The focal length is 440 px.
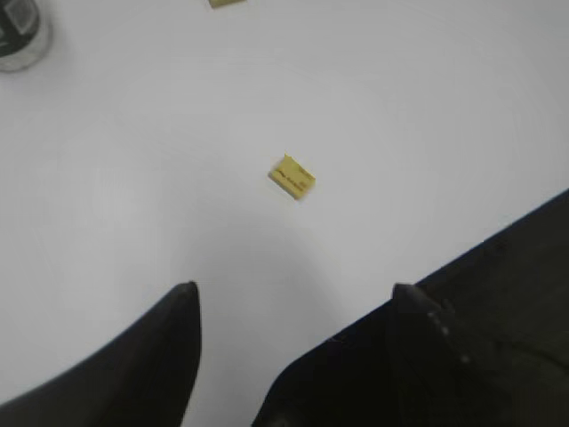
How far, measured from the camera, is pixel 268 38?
365 millimetres

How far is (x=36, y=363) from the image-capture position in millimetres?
286

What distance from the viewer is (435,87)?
385 mm

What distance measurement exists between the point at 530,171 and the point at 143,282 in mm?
334

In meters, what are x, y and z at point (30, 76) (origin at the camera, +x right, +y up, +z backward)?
(-0.185, 0.088, -0.322)

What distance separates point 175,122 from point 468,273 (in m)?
1.002

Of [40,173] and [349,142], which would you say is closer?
[40,173]

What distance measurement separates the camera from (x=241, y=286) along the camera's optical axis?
0.320 metres

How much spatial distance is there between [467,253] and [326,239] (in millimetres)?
119

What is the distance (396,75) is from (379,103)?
0.033 metres

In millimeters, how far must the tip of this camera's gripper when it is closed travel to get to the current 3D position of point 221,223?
212

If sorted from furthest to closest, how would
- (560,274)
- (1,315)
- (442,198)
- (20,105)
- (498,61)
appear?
(560,274) → (498,61) → (442,198) → (20,105) → (1,315)

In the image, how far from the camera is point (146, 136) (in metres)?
0.329

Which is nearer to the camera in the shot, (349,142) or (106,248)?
(106,248)

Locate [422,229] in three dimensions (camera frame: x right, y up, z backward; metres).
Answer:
(0.113, -0.026, -0.355)

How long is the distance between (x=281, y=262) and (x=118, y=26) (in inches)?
8.77

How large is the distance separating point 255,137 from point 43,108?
6.10 inches

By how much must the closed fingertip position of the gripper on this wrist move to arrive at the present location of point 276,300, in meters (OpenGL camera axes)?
(-0.008, -0.045, -0.202)

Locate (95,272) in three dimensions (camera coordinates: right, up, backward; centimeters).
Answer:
(-13.0, -5.2, -30.3)

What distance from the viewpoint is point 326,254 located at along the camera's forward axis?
13.24 inches

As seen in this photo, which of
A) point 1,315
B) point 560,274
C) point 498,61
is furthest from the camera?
point 560,274

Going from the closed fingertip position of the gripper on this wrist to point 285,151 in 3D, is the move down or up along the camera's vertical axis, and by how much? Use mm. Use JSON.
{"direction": "up", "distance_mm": 68}

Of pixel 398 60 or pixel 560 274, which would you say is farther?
pixel 560 274

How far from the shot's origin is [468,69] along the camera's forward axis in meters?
0.395

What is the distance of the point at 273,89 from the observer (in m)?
0.356

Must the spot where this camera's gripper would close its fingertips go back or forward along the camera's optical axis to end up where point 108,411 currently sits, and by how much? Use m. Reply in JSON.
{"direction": "back", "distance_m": 0.055}

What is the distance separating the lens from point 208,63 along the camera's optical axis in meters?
0.351
